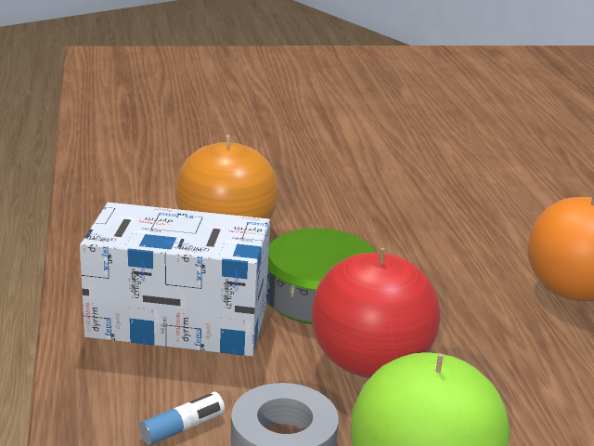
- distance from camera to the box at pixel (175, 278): 62.3 centimeters
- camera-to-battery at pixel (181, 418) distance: 56.6 centimeters
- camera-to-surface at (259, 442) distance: 54.1 centimeters
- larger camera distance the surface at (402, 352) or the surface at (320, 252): The surface at (320, 252)
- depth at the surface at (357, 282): 59.8 centimeters
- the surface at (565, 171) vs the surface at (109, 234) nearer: The surface at (109, 234)
